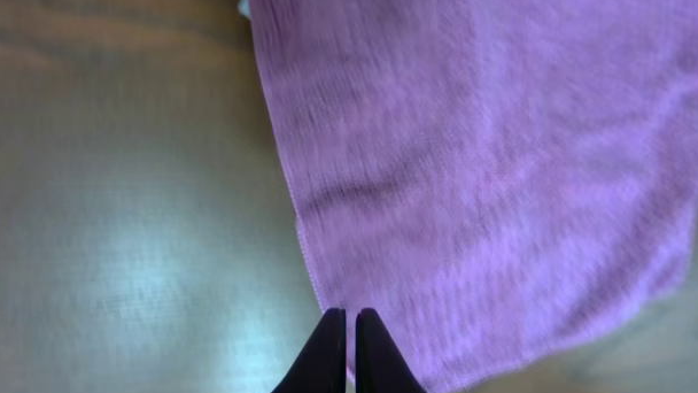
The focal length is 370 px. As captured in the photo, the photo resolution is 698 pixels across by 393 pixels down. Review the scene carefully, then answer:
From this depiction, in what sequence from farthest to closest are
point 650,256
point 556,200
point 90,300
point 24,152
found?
point 650,256 > point 556,200 > point 90,300 > point 24,152

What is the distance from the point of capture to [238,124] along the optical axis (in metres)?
0.177

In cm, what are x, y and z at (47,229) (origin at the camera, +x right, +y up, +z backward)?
(-13.3, -1.4, -16.3)

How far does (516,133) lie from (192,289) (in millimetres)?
197

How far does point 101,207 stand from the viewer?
168 millimetres

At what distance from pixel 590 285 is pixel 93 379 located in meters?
0.320

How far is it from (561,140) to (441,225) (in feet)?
0.310

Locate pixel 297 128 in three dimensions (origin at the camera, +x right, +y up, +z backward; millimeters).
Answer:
(-24, 33, -178)

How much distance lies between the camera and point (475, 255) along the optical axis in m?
0.229

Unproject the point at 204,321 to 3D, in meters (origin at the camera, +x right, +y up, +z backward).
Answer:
(-0.076, -0.065, -0.195)

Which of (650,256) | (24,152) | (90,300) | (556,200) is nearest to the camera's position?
(24,152)

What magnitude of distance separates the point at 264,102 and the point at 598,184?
0.223 m

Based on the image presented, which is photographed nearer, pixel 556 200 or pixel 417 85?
pixel 417 85

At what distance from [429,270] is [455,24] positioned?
13.5cm

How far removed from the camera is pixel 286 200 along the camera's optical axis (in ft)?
0.631

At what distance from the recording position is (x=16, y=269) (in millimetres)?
163

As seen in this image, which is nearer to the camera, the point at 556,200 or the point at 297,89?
the point at 297,89

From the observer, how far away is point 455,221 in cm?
21.7

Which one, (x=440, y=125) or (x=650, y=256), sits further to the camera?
(x=650, y=256)

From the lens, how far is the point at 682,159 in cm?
27.3

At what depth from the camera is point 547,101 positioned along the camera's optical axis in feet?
0.715

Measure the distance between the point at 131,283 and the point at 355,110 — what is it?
5.40 inches

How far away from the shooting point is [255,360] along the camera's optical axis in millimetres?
209
